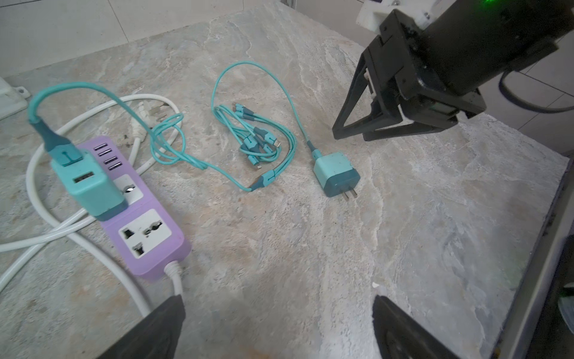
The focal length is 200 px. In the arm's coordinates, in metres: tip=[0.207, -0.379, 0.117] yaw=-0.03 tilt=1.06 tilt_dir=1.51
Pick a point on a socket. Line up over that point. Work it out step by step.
Socket: pixel (144, 232)
Where the gripper would land: (269, 322)
Offset right in the image: about -0.118 m
Offset up in the image: about 0.065 m
Image right, in the arm's axes = (cos(yaw), sin(yaw)) = (cos(-0.03), sin(-0.03)) = (1.000, -0.030)
Image up, in the arm's axes = (-sin(yaw), cos(yaw)) = (0.030, 1.000)
Move = offset right * image right + offset up * image up = -0.118 * (1.000, -0.030) + 0.065 * (0.030, 1.000) = (-0.116, 0.069) m
Target = tip + move = (0.207, -0.379) + (-0.116, 0.069) = (0.091, -0.310) m
Length of the move = sqrt((-0.116)^2 + 0.069^2) = 0.135 m
Already lined up (within 0.02 m)? 0.135 >= 0.02, so no
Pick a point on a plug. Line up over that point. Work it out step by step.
Plug: pixel (337, 176)
Where the gripper would land: (269, 322)
Offset right in the image: about 0.080 m
Offset up in the image: about 0.137 m
Image right, in the arm's axes = (cos(yaw), sin(yaw)) = (cos(-0.03), sin(-0.03)) = (1.000, -0.030)
Image up, in the arm's axes = (-sin(yaw), cos(yaw)) = (0.030, 1.000)
Move = offset right * image right + offset up * image up = 0.080 * (1.000, -0.030) + 0.137 * (0.030, 1.000) = (0.084, 0.135) m
Target = tip + move = (0.207, -0.379) + (0.084, 0.135) = (0.291, -0.244) m
Length of the move = sqrt(0.084^2 + 0.135^2) = 0.159 m
Already lined up (within 0.02 m)? 0.159 >= 0.02, so no
